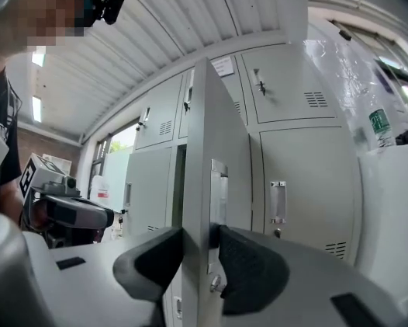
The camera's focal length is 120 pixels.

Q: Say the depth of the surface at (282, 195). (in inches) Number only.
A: 10.0
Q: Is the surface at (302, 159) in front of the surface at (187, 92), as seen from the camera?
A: Yes
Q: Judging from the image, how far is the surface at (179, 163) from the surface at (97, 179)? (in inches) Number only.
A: 58.6
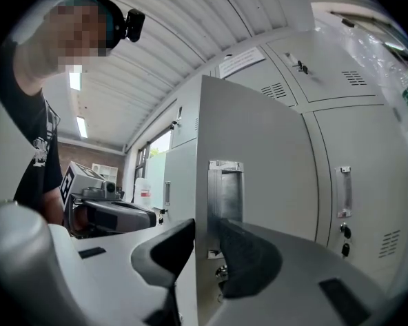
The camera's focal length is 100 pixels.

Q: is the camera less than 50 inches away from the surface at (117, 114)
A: No
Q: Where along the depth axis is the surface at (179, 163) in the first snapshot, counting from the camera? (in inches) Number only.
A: 17.1
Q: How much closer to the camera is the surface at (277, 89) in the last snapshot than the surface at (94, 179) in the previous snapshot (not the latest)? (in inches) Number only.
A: 36.9
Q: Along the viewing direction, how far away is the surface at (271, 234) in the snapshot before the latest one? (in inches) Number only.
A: 9.4
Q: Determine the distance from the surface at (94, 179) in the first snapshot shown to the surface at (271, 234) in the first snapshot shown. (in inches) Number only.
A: 72.5
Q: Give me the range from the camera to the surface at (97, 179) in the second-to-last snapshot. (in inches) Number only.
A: 46.8
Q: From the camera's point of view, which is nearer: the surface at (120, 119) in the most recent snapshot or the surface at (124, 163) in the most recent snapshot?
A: surface at (120, 119) in the most recent snapshot
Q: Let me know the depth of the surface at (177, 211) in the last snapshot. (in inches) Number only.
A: 15.3
